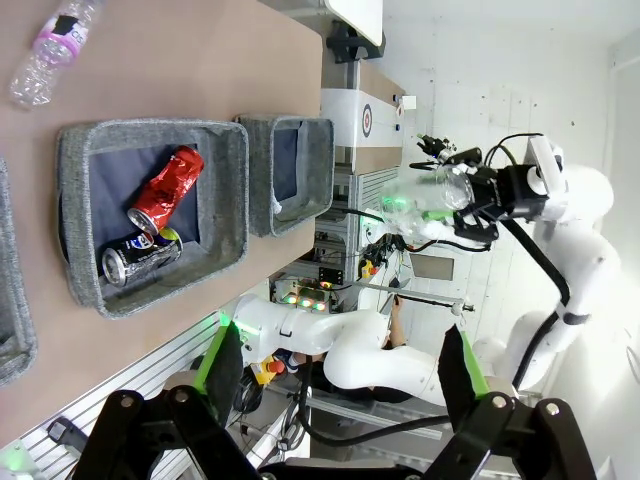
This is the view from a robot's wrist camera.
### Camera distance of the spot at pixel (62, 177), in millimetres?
319 mm

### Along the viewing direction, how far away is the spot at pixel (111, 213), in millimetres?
412 mm

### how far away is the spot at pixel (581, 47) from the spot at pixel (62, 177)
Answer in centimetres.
366 cm

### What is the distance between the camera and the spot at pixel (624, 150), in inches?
88 in

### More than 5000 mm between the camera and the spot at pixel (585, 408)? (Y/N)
N

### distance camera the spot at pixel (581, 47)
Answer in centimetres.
230 cm

